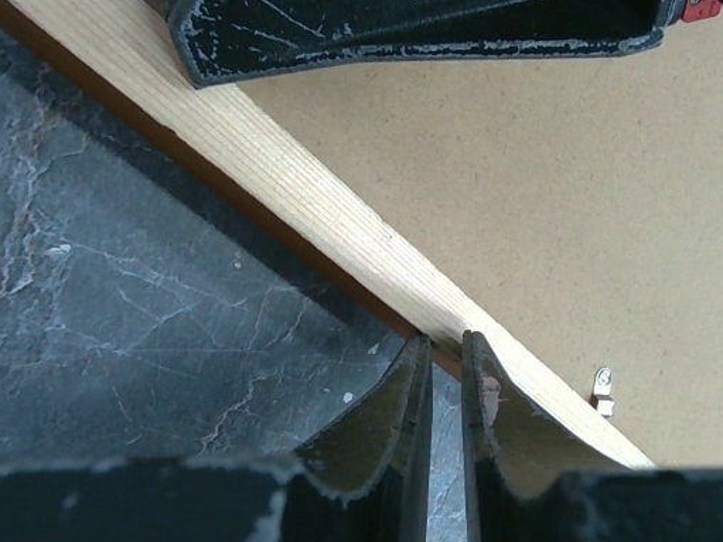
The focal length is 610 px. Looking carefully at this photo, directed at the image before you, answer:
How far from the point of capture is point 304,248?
0.460ft

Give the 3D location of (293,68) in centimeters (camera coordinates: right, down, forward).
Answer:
(-1.1, -3.5, 10.8)

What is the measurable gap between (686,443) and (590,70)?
14.7cm

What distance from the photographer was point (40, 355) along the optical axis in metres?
0.125

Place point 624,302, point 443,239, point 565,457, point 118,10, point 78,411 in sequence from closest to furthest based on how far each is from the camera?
point 565,457
point 118,10
point 78,411
point 443,239
point 624,302

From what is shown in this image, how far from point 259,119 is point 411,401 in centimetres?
6.0

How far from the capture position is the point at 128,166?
129mm

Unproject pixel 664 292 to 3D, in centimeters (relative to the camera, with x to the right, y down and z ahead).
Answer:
(10.8, 0.8, 20.4)

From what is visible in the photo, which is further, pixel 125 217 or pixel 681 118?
pixel 681 118

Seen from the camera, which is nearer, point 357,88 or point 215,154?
point 215,154

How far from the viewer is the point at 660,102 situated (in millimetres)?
192

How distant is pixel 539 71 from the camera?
0.542 ft

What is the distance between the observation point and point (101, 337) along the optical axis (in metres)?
0.130

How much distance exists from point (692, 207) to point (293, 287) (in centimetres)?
15.1

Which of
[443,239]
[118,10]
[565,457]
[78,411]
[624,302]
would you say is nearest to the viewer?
[565,457]

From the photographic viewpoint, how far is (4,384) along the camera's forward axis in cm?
12.3

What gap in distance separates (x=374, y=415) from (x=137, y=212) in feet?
0.224

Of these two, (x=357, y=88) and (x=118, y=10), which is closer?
(x=118, y=10)

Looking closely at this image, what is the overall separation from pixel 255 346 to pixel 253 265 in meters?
0.018

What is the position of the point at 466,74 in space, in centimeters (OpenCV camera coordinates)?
(2.7, -5.0, 15.3)

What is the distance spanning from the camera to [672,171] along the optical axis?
200 millimetres

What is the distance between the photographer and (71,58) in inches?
4.26
